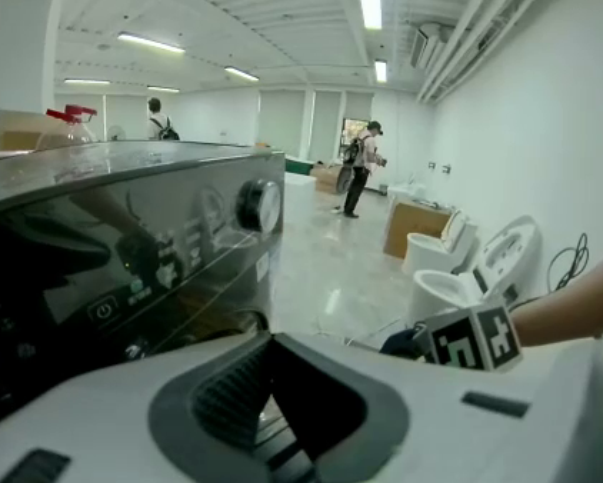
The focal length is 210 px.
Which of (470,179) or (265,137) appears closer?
(470,179)

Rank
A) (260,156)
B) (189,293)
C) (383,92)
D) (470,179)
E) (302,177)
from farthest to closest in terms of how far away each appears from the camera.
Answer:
(383,92)
(302,177)
(470,179)
(260,156)
(189,293)

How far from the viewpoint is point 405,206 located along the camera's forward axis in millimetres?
2326

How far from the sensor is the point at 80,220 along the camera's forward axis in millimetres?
77

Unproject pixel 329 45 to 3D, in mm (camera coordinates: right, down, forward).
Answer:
(579, -3309, 2854)

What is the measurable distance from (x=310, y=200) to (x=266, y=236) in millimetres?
3103

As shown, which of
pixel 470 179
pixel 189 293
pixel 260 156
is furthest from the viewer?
pixel 470 179

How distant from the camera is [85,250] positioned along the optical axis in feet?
0.267

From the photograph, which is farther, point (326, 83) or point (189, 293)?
point (326, 83)

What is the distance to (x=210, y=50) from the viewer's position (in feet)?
9.967

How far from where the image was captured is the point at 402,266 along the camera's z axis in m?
2.382

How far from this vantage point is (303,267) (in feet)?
6.947

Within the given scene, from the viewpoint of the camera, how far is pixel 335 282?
78.01 inches

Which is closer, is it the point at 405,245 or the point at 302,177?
the point at 405,245

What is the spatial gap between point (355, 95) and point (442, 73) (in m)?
2.281

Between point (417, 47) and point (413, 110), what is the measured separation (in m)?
2.288

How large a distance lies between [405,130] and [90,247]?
5.744 m

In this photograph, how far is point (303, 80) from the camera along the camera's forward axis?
4370 mm

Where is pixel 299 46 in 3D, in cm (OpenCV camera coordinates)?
(6.7, -347.1, 300.8)

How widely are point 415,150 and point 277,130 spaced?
3.339 m

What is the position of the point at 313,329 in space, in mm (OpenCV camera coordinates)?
(91, 609, 1453)

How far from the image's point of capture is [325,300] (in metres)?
1.734

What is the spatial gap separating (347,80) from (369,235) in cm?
389.8
